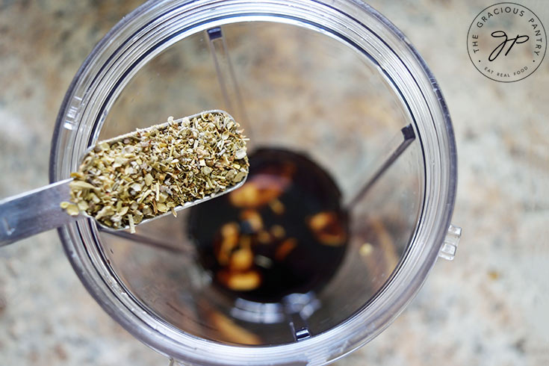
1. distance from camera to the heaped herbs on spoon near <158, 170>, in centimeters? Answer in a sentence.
Seen from the camera, the heaped herbs on spoon near <158, 170> lies at a depth of 20.5 cm.
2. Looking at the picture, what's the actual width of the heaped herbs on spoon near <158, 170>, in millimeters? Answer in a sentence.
The estimated width of the heaped herbs on spoon near <158, 170> is 24 mm.
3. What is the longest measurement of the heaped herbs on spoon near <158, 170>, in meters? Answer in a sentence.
Measured along its longest side, the heaped herbs on spoon near <158, 170> is about 0.053 m.
